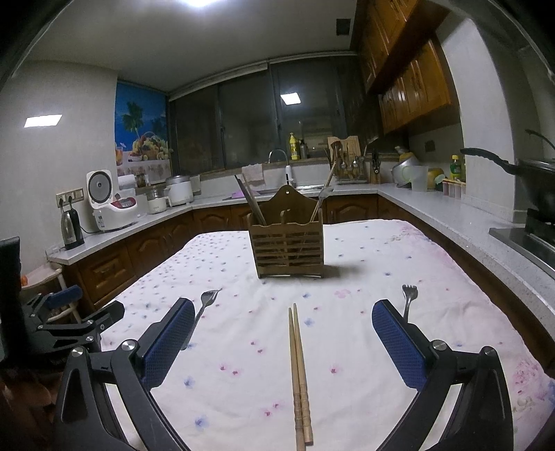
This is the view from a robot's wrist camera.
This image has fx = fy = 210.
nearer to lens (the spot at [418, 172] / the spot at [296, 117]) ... the spot at [418, 172]
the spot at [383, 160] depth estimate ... 1.68 meters
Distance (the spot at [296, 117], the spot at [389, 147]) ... 0.97 meters
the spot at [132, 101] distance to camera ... 1.47 meters
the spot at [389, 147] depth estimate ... 1.75 meters
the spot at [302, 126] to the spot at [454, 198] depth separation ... 1.11 meters
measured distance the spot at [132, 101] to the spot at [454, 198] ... 2.80 meters
